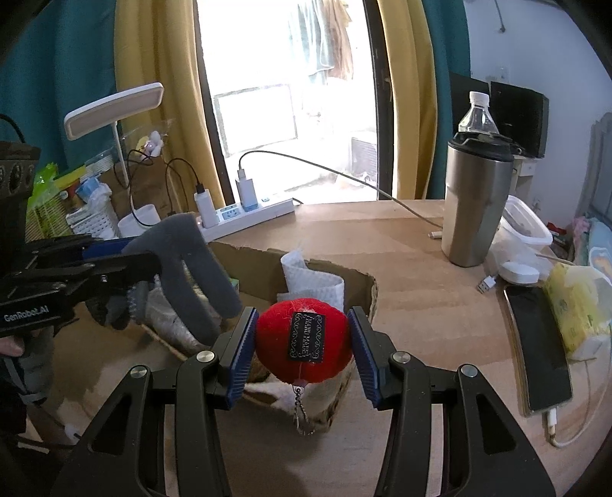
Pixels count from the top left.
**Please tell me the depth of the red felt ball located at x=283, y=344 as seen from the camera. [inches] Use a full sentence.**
The red felt ball located at x=283, y=344 lies at roughly 4.0 in from the camera.

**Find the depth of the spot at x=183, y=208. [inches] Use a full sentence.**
The estimated depth of the spot at x=183, y=208 from the camera is 19.8 in.

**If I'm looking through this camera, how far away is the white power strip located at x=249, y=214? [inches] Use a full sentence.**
The camera is separated from the white power strip located at x=249, y=214 by 16.3 in.

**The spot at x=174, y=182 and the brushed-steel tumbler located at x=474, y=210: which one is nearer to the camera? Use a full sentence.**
The spot at x=174, y=182 and the brushed-steel tumbler located at x=474, y=210 differ in depth, and the closer of them is the brushed-steel tumbler located at x=474, y=210.

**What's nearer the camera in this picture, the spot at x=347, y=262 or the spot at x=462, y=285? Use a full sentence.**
Looking at the spot at x=347, y=262 and the spot at x=462, y=285, the camera sits closer to the spot at x=462, y=285.

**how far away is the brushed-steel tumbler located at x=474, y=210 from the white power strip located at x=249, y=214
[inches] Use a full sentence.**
From the white power strip located at x=249, y=214 to the brushed-steel tumbler located at x=474, y=210 it is 14.0 in.

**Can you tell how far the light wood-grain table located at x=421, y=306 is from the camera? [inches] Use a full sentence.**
The z-distance from the camera to the light wood-grain table located at x=421, y=306 is 9.1 in.

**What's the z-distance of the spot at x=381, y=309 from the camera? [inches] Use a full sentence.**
The z-distance from the camera to the spot at x=381, y=309 is 9.5 in.

